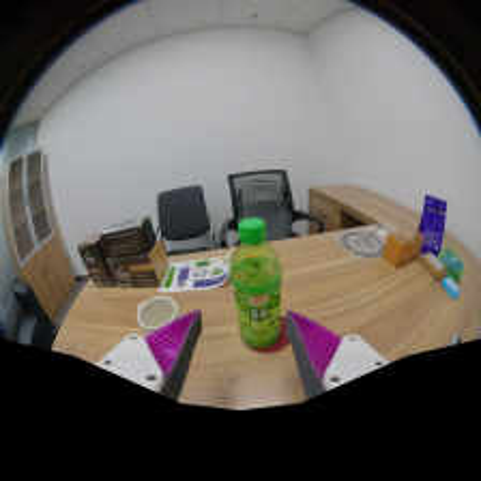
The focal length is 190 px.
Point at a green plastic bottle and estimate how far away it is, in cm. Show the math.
Location: (256, 271)
Edge pixels: (232, 282), (280, 282)
Apparent size = 280 - 232 = 48 px
Actual size ≈ 5.3 cm
Distance from the camera = focal length · actual size / apparent size = 190 · 5.3 / 48 = 21.0 cm
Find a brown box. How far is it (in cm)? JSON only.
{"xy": [149, 269], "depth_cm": 41.0}
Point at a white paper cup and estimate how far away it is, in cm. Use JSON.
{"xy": [159, 312], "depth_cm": 28.5}
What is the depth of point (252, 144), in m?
1.417
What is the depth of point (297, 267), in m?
0.453
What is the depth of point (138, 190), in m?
1.441
